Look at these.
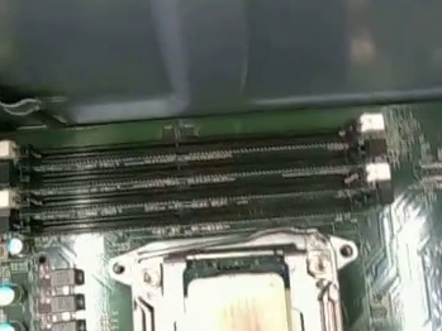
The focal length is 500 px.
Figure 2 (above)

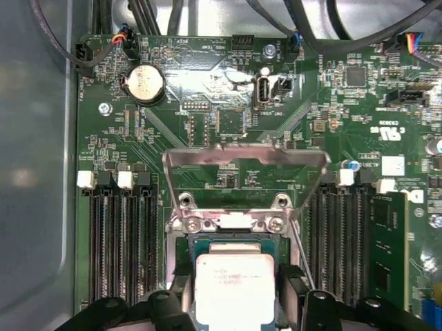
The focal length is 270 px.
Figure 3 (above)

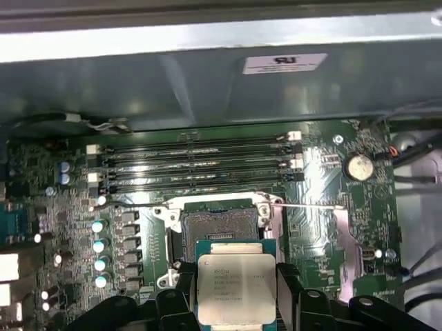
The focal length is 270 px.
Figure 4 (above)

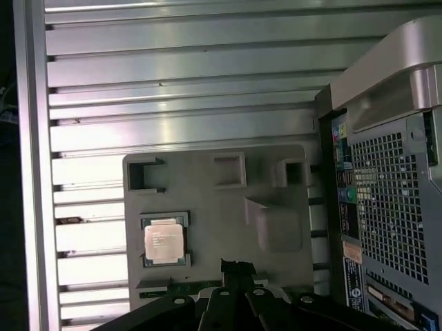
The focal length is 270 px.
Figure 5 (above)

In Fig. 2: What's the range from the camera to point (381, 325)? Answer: ~8 inches
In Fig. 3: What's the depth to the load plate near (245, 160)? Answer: ~6 inches
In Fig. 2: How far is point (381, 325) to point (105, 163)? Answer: ~5 inches
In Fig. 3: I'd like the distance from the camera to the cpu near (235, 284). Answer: ~6 inches
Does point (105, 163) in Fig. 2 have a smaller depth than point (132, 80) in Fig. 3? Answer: no
